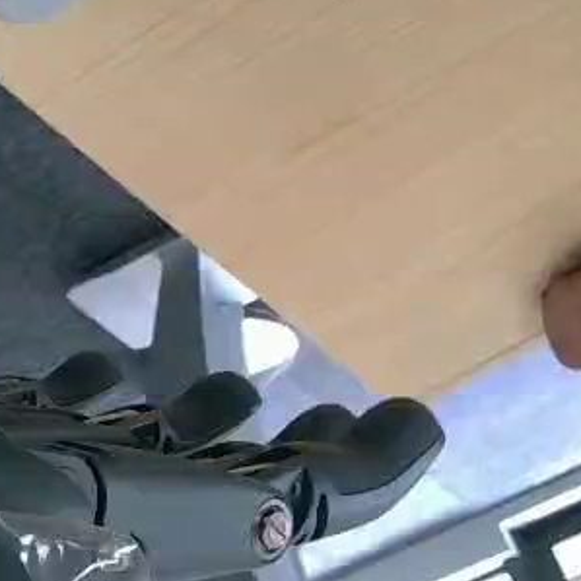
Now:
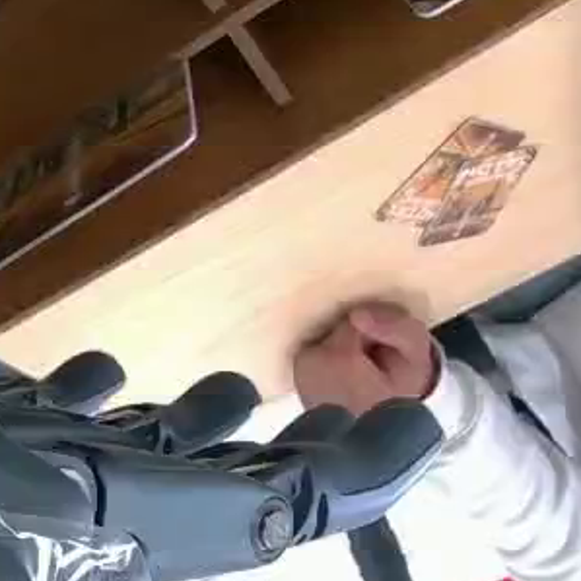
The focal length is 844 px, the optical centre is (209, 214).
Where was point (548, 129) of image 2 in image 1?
out of view
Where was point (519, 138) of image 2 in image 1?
out of view
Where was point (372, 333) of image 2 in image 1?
out of view
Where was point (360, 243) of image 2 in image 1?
out of view
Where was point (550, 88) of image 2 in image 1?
out of view
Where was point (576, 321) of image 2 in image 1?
out of view
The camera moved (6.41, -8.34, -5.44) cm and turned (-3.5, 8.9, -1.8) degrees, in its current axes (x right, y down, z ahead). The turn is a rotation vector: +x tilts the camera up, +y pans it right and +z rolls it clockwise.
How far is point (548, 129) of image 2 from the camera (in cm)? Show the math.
Same point in image 1: out of view, so can't triangulate
Estimated depth ~ 48.1 cm
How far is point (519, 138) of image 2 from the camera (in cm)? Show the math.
Same point in image 1: out of view, so can't triangulate
Estimated depth ~ 47.9 cm
